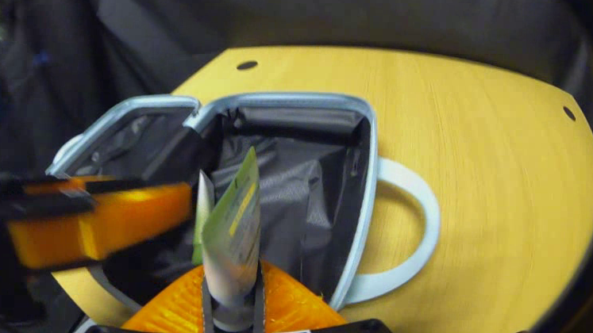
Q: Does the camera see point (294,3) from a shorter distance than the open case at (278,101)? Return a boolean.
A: False
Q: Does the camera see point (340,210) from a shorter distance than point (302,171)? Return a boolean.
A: True
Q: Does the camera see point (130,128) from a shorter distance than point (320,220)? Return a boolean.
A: False
